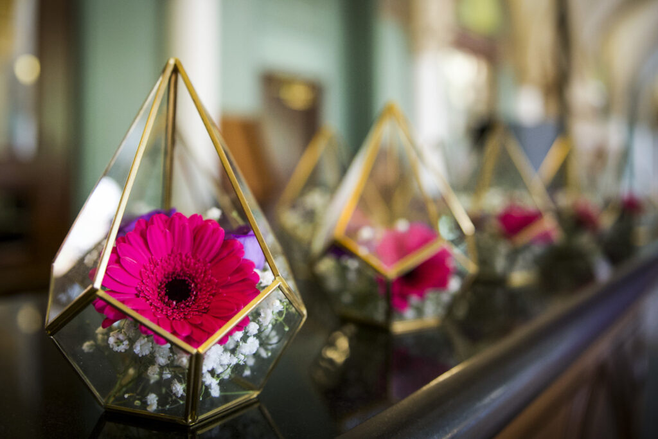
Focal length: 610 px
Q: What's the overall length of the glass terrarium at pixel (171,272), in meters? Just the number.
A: 0.199
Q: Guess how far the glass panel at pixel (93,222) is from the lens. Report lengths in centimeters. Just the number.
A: 35.0
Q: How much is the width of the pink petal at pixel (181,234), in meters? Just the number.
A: 0.011
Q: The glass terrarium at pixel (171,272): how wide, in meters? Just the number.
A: 0.130
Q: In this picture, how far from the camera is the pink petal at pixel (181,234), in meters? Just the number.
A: 0.343
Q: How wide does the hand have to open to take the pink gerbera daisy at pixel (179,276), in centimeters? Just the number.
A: 9.0
